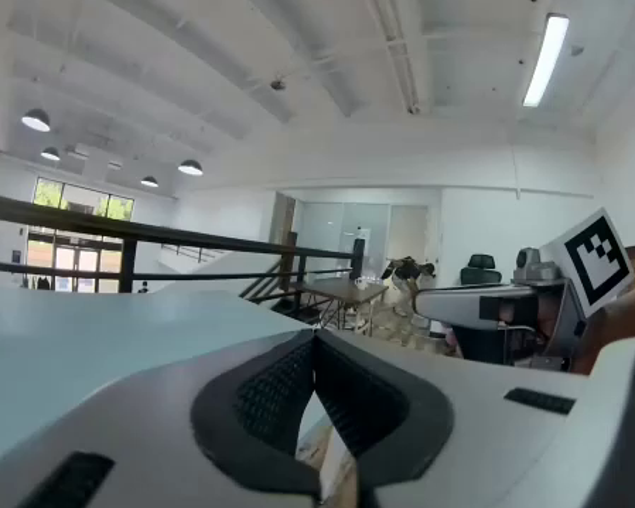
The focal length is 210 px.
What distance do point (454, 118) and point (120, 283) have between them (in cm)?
425.5

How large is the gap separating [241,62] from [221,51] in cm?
37.2

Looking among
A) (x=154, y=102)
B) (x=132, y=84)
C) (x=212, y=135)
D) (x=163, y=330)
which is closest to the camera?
(x=163, y=330)

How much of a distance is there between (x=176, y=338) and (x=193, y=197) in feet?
20.395

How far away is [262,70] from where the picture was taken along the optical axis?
8.651 ft

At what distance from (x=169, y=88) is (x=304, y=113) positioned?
2.816m

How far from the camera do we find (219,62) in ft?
7.891

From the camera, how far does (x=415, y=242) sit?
4.628m

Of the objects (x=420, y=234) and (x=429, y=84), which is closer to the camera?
(x=429, y=84)

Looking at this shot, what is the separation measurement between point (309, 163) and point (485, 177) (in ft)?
9.813

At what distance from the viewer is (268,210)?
14.559ft

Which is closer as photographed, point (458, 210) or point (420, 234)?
point (458, 210)

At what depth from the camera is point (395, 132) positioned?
10.118 ft

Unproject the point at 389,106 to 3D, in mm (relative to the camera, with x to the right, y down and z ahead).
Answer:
(1295, -2536, 3101)

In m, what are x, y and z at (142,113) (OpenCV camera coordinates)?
(-4.000, -3.043, 3.327)

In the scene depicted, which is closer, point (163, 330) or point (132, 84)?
point (163, 330)

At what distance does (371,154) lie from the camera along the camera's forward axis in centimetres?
327.5

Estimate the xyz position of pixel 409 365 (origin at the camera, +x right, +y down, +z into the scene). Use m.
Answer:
(0.034, 0.043, 0.075)

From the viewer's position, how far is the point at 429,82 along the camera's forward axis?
2.256 meters

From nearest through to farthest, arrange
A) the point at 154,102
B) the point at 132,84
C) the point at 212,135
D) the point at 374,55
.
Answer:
the point at 374,55 < the point at 132,84 < the point at 154,102 < the point at 212,135

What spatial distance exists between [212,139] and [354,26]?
4.187 m

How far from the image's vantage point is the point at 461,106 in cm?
259.1

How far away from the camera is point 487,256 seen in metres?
2.390
